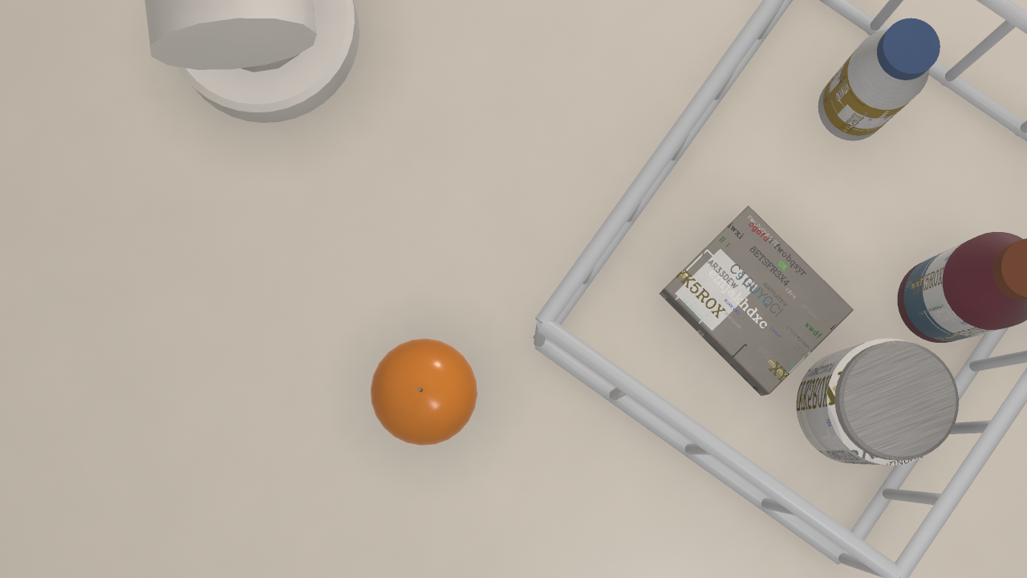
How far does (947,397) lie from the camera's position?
2.464 feet

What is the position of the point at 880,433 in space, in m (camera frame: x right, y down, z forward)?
(0.193, 0.076, 0.749)

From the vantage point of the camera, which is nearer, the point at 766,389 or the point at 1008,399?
the point at 1008,399

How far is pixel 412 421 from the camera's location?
810mm

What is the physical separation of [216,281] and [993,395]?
1.564ft

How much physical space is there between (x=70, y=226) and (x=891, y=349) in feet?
1.615

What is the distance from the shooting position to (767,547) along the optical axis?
2.799 feet

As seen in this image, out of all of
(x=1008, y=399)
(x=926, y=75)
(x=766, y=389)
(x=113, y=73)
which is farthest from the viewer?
(x=113, y=73)

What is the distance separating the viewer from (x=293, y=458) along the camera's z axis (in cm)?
86.0

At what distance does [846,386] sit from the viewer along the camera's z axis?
0.752 metres

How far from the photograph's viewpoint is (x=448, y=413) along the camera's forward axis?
0.811 m

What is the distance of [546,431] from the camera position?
0.861 m

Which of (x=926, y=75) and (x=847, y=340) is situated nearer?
(x=926, y=75)

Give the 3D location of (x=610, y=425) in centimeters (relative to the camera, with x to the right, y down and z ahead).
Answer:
(5.9, 8.3, 86.2)

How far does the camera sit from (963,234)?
2.867ft

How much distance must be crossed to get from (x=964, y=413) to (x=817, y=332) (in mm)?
109

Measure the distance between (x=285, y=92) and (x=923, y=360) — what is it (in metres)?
0.397
